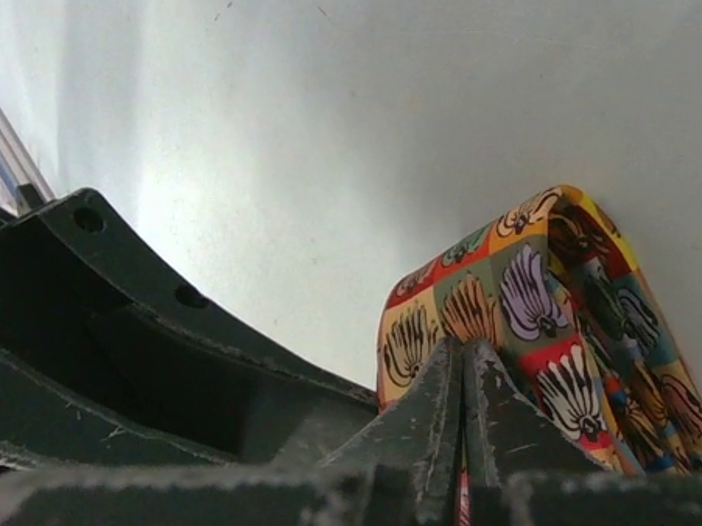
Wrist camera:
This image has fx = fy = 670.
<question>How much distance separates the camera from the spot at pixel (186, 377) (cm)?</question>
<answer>I'd say 17.4 centimeters.</answer>
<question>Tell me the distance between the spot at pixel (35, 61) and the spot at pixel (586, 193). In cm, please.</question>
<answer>Looks like 38.5 centimeters.</answer>
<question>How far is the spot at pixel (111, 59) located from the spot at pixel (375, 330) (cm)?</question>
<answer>About 19.8 centimeters apart.</answer>
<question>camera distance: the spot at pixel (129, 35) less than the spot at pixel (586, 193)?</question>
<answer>Nope.</answer>
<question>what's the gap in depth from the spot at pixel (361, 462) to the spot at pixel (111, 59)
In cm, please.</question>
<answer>The spot at pixel (111, 59) is 25.8 centimeters farther back.</answer>
